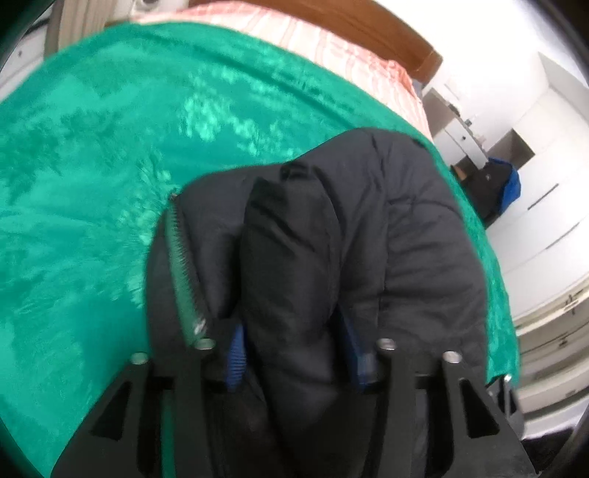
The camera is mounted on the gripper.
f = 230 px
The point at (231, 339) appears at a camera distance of 0.08 m.
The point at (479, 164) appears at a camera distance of 1.52 m.
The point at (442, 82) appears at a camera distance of 1.37 m.
